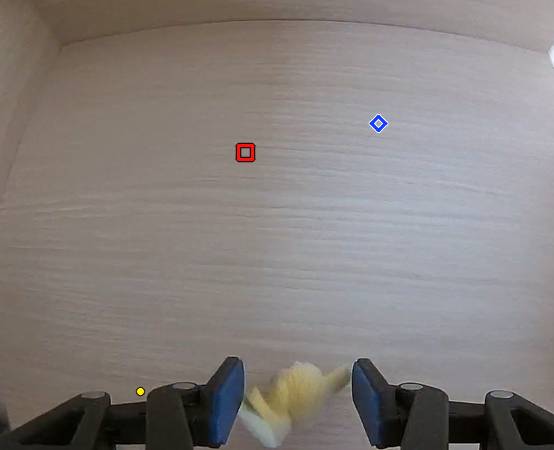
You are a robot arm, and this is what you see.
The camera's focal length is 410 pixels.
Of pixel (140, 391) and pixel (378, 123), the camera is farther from pixel (378, 123).
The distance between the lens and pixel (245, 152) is 216 millimetres.
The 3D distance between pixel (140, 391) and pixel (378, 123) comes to 183 millimetres.
